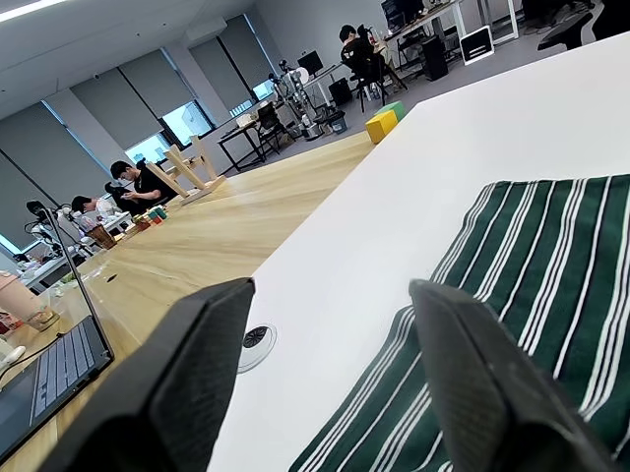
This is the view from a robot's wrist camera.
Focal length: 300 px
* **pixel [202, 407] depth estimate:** 0.066 metres
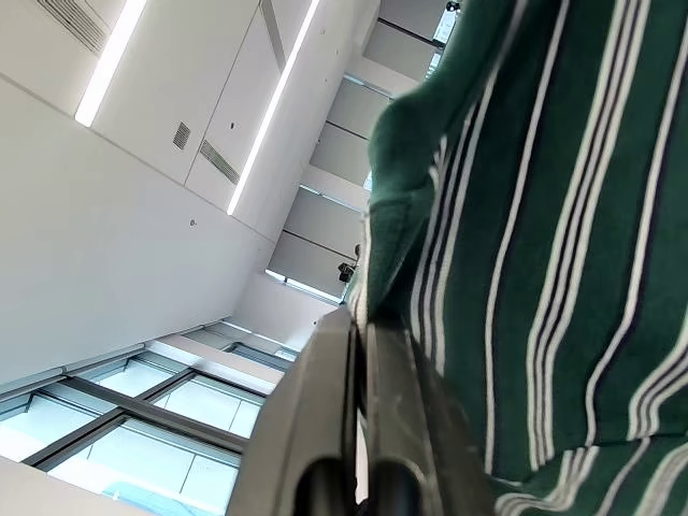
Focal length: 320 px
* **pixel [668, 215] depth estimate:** 0.101 metres
